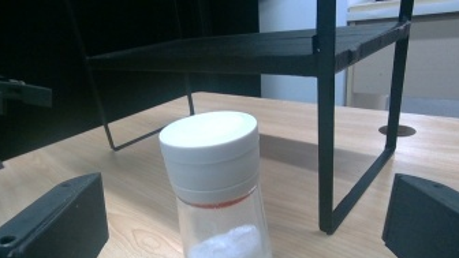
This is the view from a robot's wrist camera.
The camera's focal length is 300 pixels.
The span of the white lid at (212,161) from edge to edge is 0.049 m.
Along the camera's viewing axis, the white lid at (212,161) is 0.146 m out.
